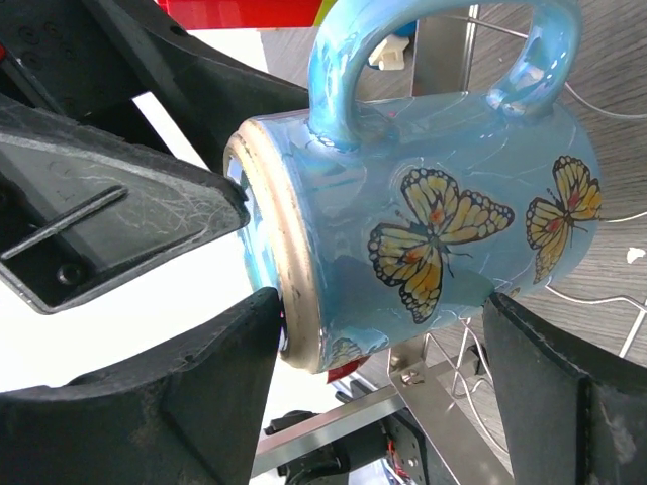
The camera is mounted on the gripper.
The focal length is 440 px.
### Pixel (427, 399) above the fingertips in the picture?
no

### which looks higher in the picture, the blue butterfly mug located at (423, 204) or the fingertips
the blue butterfly mug located at (423, 204)

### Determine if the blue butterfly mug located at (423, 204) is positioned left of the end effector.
no

